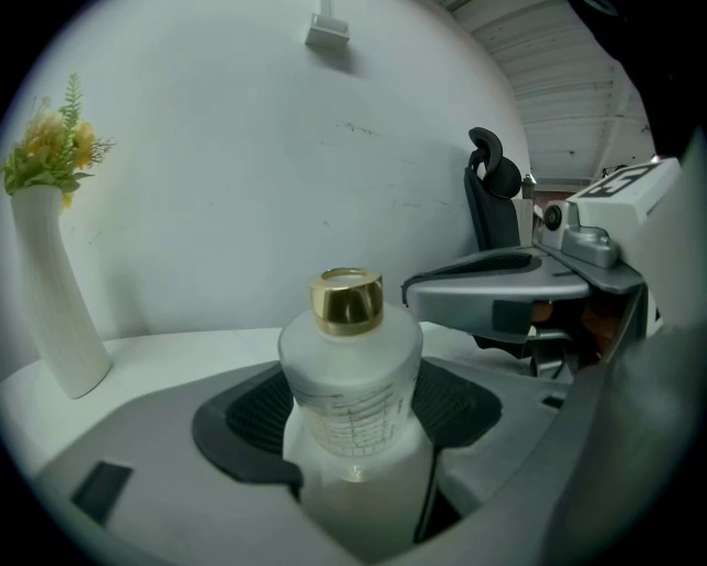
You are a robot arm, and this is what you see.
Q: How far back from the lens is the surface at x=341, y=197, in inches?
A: 10.5 inches
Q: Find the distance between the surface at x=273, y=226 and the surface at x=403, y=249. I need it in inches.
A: 10.2 inches
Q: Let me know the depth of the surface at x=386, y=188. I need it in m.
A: 0.299 meters
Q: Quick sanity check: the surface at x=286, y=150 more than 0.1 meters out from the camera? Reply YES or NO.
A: YES
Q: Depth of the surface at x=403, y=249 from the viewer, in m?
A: 0.349 meters
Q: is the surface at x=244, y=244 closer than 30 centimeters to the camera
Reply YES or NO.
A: YES
